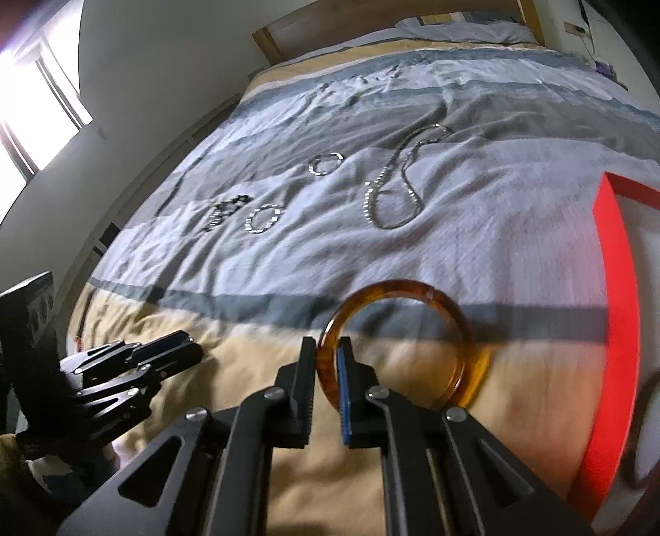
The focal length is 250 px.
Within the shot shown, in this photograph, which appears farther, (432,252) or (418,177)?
(418,177)

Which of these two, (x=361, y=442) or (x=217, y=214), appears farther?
(x=217, y=214)

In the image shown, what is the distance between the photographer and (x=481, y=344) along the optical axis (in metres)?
0.108

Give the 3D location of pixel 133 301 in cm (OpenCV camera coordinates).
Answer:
(-29.5, 3.7, 30.2)

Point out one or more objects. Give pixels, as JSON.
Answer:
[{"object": "amber bangle", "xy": [396, 342]}]

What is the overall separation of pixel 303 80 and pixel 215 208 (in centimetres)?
98.5

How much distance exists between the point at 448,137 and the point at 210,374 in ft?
1.028

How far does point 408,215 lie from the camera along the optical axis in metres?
0.181

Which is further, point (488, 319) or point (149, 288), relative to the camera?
point (149, 288)

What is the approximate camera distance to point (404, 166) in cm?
21.6

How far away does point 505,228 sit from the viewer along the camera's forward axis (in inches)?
5.41

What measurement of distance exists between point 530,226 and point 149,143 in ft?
5.728

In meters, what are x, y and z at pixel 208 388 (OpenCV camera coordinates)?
(-0.085, 0.080, 0.157)

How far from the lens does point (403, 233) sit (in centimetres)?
17.2

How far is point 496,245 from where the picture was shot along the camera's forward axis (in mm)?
134

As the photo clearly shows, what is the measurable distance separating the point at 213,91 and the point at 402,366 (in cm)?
217.1

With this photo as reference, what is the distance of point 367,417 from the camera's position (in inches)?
2.84

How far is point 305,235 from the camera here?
210 mm
